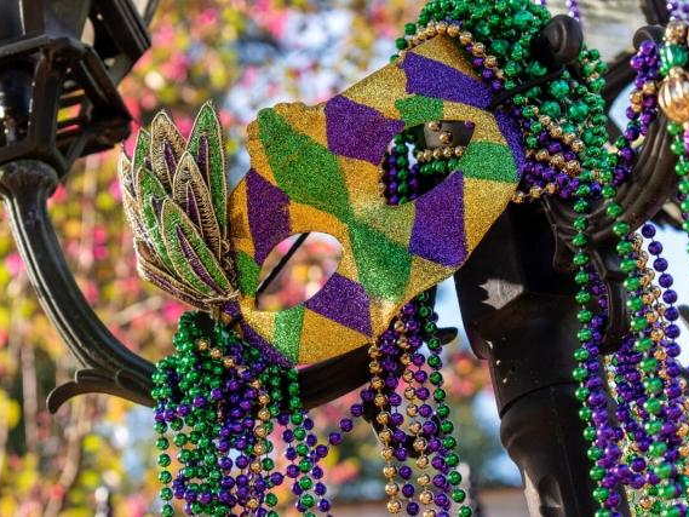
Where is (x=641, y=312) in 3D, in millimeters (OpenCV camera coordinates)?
(277, 51, 1093)

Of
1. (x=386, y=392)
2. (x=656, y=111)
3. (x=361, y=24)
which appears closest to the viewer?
(x=656, y=111)

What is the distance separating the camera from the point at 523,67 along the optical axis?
1227 mm

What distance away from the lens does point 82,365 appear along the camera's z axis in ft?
4.55

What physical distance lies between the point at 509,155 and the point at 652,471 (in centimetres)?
34

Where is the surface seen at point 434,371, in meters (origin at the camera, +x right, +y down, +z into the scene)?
(0.10, 0.12, 1.25)

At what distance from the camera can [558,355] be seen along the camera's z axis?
1.23m

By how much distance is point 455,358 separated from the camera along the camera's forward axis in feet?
14.2

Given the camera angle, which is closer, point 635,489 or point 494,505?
point 635,489

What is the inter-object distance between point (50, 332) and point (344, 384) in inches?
99.1

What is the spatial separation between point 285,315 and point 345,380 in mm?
117

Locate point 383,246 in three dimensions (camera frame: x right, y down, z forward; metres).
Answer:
(0.04, -0.01, 1.21)

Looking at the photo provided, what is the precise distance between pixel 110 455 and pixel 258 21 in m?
1.72

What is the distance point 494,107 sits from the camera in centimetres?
122

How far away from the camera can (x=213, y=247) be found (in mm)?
1225

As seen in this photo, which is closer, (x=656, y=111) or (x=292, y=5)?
(x=656, y=111)

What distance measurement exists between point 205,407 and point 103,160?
2817mm

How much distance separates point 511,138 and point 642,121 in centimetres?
18

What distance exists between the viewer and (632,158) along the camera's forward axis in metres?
1.07

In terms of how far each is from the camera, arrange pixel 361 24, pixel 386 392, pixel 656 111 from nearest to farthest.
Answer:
pixel 656 111 < pixel 386 392 < pixel 361 24

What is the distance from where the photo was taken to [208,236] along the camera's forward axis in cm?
123

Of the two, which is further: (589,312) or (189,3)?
(189,3)

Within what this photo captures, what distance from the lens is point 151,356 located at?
12.4 feet
